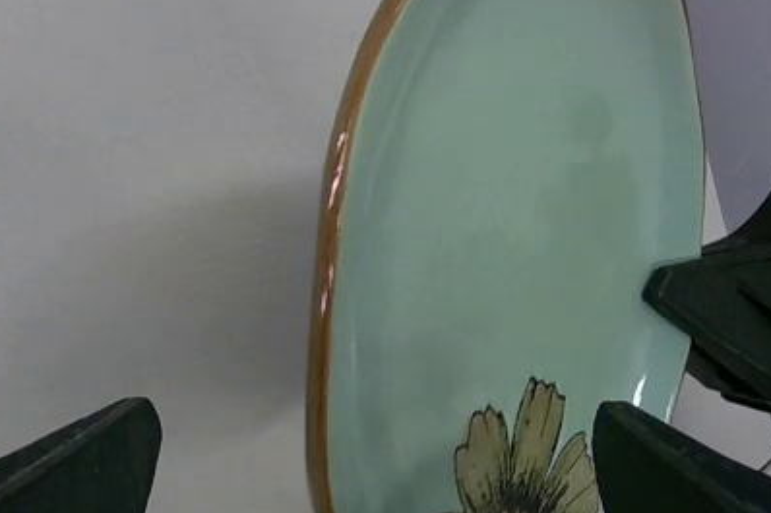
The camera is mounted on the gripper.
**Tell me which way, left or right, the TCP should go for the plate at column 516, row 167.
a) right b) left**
a

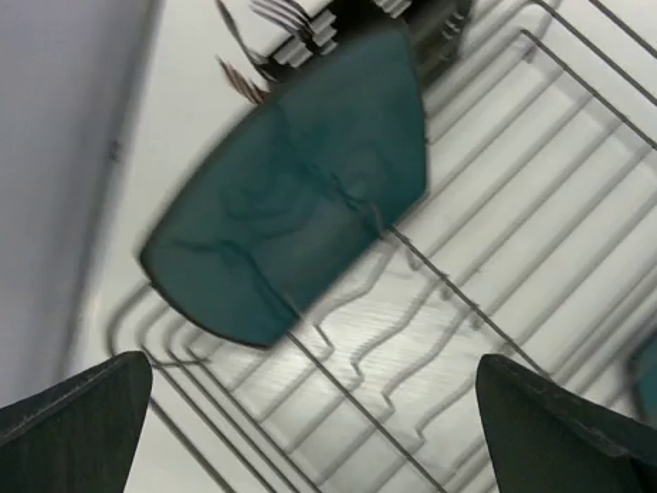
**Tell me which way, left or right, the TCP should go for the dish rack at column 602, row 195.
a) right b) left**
a

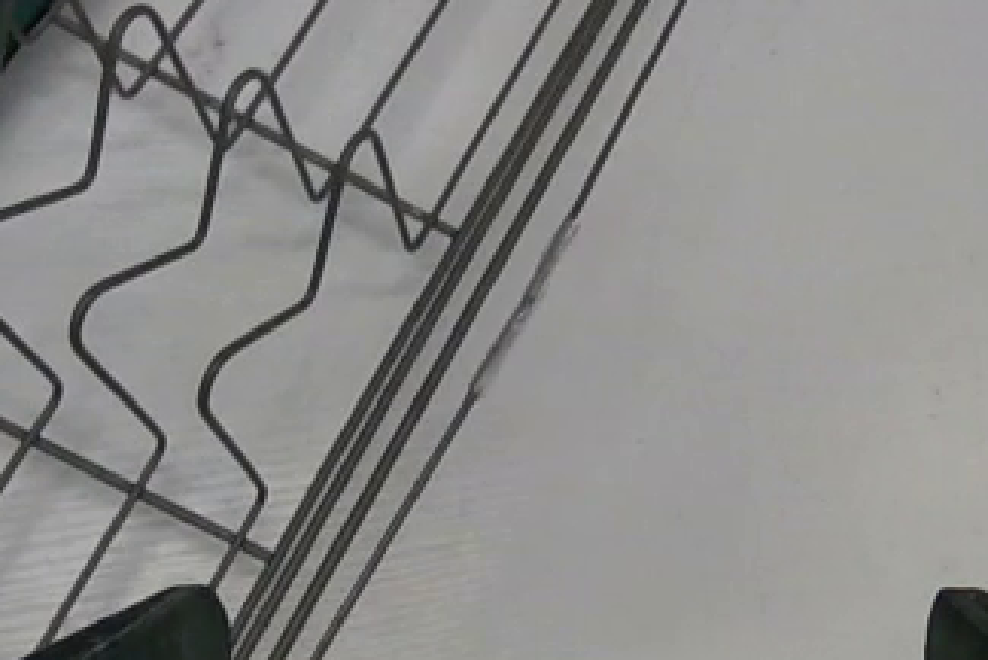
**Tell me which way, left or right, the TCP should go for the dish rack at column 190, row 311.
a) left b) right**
a

